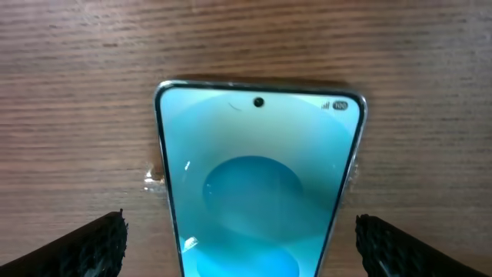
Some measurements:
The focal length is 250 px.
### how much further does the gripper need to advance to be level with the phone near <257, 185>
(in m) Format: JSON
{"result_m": 0.010}

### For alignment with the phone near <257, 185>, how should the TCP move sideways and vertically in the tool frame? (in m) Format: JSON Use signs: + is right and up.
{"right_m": 0.005, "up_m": 0.013}

